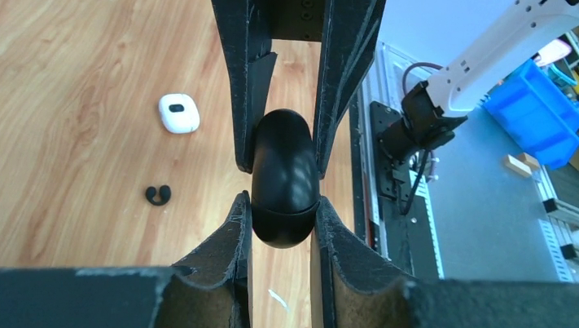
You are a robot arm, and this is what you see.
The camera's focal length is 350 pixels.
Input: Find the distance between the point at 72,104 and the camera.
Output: Around 39.6 centimeters.
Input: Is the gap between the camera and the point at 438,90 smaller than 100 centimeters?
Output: Yep.
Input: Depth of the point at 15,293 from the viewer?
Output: Around 3.3 centimeters.
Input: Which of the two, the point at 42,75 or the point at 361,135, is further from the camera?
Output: The point at 361,135.
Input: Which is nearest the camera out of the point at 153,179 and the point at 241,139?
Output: The point at 241,139.
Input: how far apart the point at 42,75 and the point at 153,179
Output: Around 17.3 centimeters.
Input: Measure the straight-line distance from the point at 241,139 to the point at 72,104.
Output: Around 34.0 centimeters.
